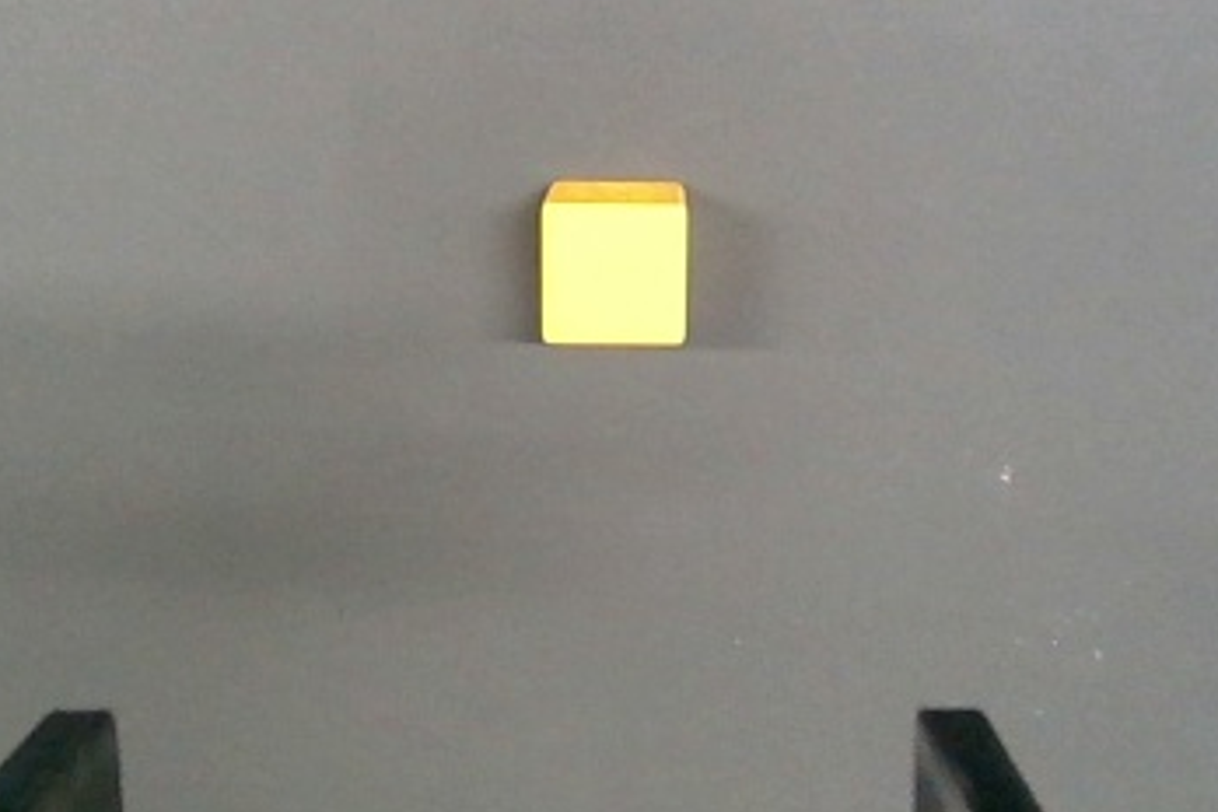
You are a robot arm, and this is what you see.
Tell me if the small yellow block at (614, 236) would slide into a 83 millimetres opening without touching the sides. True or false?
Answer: True.
